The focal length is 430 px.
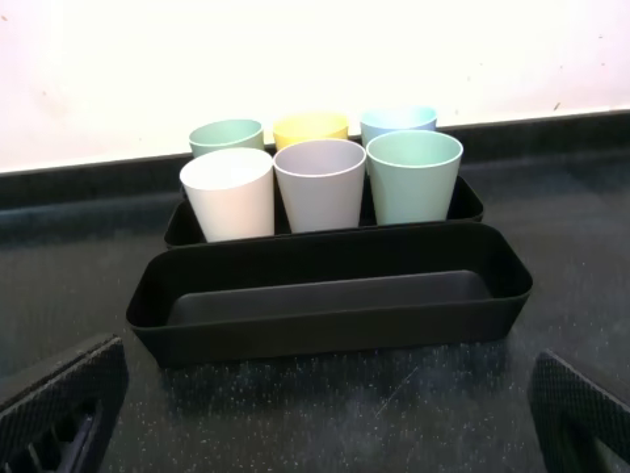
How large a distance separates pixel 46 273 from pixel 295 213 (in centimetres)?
24.8

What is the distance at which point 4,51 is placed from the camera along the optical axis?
0.431 m

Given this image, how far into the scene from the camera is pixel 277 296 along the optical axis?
0.340 m

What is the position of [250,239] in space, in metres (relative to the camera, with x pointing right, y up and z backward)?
(-0.051, -0.003, -0.330)

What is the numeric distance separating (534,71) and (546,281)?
10.40 inches

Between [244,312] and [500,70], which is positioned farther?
[500,70]

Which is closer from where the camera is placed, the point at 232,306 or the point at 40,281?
the point at 232,306

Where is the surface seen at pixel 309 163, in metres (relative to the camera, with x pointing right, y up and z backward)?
(-0.005, 0.065, -0.378)

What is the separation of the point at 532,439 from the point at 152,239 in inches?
14.15

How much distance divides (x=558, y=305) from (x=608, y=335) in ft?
0.115

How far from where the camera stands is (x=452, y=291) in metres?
0.327

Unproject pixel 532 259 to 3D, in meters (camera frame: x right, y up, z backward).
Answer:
(0.177, -0.019, -0.349)

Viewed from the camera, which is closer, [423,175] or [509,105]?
[423,175]

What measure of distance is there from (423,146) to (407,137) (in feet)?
0.053

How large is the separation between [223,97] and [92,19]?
14.7 cm

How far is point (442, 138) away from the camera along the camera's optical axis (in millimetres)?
367

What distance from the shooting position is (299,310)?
32.3cm

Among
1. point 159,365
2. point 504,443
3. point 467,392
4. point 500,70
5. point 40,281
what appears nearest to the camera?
point 504,443

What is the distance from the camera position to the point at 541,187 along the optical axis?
44.5 cm

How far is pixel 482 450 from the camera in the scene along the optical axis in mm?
222

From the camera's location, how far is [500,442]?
225 mm

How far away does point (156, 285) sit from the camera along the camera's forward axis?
319 millimetres

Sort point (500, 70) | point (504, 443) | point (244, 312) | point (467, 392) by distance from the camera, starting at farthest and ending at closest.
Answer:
1. point (500, 70)
2. point (244, 312)
3. point (467, 392)
4. point (504, 443)
